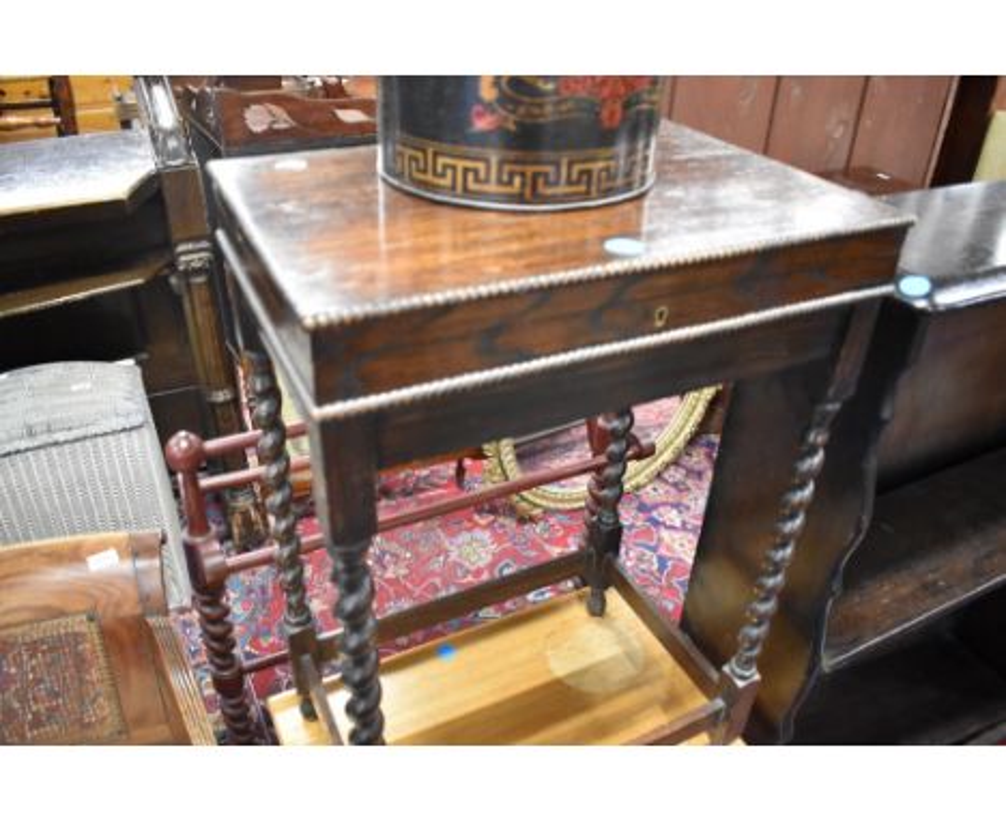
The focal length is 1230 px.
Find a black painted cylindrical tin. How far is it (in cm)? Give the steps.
Location: (519, 138)
Edges: (379, 138), (654, 140)
Apparent size = √((654 - 379)² + (140 - 138)²) = 275 px
Physical size ≈ 23.3 cm
Distance from the camera = focal length · physical size / apparent size = 1230 · 23.3 / 275 = 104.2 cm
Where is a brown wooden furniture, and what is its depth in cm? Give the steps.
Location: (542, 357)
Edges: (271, 402), (871, 312)
Apparent size = √((871 - 271)² + (402 - 312)²) = 607 px
Physical size ≈ 50.3 cm
Distance from the camera = focal length · physical size / apparent size = 1230 · 50.3 / 607 = 101.9 cm
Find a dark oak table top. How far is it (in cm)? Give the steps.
Location: (532, 271)
Edges: (241, 284), (899, 239)
Apparent size = √((899 - 241)² + (284 - 239)²) = 660 px
Physical size ≈ 53.9 cm
Distance from the camera = focal length · physical size / apparent size = 1230 · 53.9 / 660 = 100.5 cm
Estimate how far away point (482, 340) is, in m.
0.953
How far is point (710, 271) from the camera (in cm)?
101.9
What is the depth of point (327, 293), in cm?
91.3
